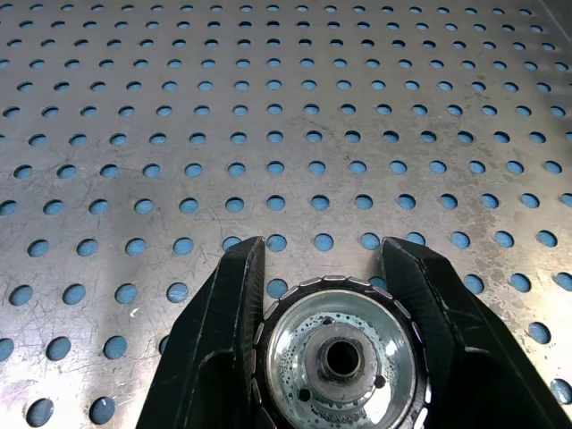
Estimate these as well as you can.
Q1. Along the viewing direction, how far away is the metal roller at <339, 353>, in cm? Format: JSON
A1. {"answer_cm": 7.7}

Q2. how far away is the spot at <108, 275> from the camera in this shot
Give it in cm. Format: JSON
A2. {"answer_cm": 11.3}

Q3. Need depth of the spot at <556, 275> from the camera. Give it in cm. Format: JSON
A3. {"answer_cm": 11.5}

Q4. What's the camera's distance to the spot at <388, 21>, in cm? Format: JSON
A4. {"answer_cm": 18.9}

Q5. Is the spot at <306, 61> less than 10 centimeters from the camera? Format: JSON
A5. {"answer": false}

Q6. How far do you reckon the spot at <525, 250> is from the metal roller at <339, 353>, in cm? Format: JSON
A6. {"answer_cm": 8.6}

